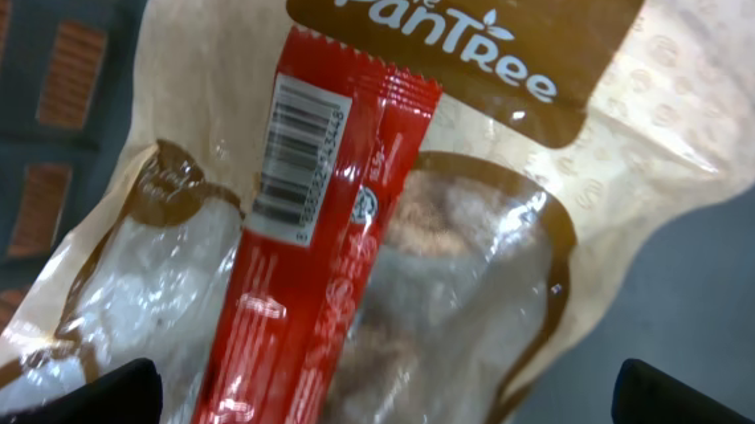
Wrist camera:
how far should the hand go to the side and up or down to be in front of the red stick packet at pixel [313, 256]
[centimetres] Format: JSON Positive means right and down.
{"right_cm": -1.4, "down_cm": -2.6}
how far should the hand go to the side and up or down to be in front of the PanTree bag at pixel [591, 217]
[centimetres] Format: JSON Use signs: + is right and down.
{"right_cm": 5.2, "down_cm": -3.0}
